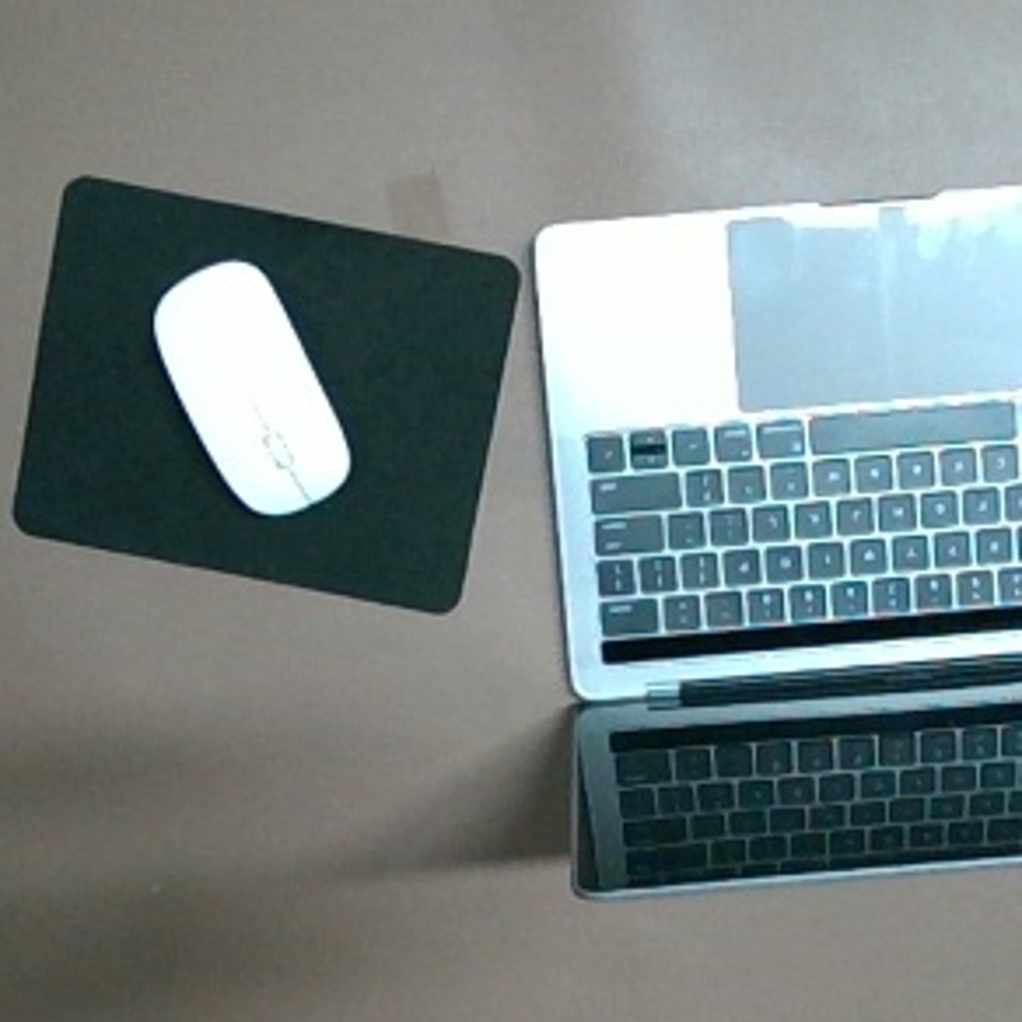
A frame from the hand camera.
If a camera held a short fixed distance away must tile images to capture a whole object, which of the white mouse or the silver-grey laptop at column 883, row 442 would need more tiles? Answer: the silver-grey laptop
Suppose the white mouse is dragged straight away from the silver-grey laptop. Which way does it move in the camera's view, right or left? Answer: left
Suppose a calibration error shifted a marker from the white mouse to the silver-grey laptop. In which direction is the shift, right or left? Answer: right
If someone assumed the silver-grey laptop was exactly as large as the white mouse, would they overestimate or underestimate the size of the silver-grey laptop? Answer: underestimate
